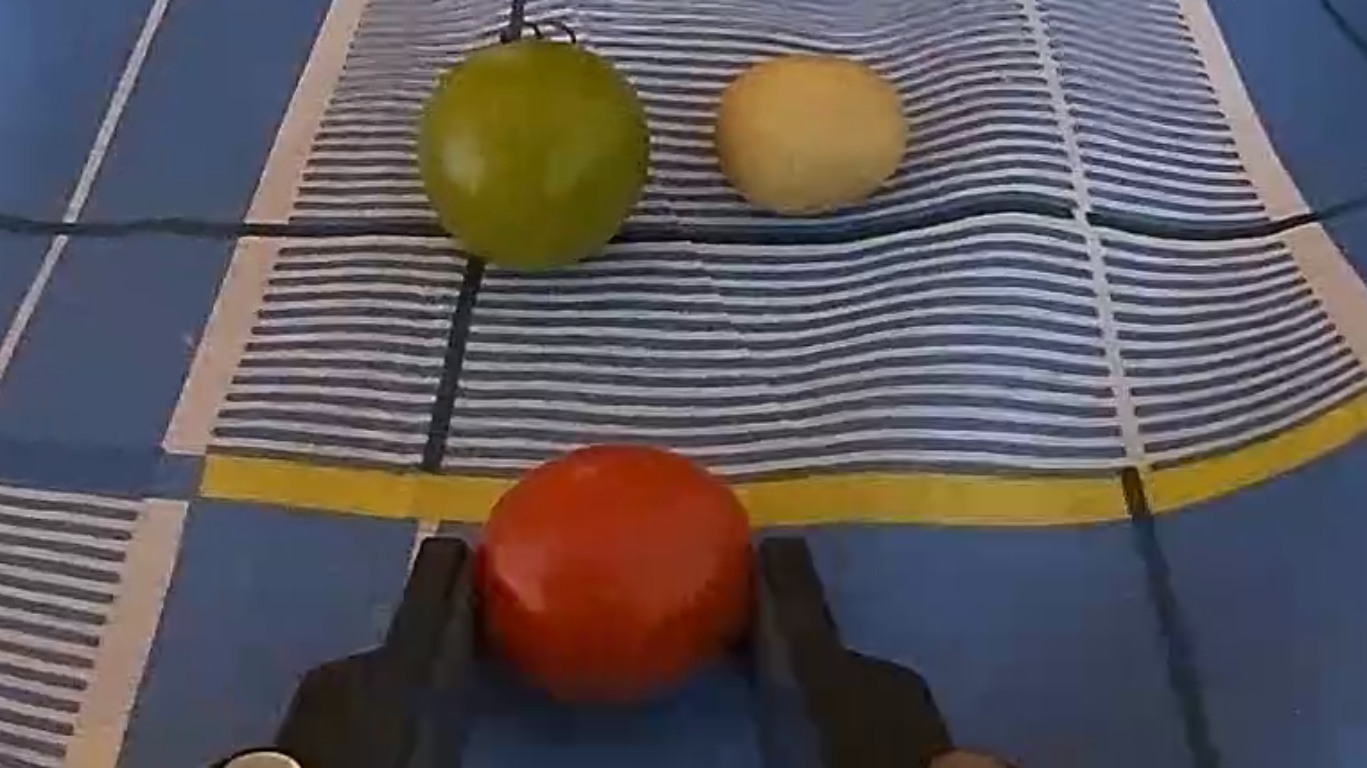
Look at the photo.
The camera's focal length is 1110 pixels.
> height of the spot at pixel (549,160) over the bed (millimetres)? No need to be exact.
~18 mm.
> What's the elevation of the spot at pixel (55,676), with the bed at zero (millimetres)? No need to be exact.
~0 mm.
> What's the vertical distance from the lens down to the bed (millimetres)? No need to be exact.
~123 mm.
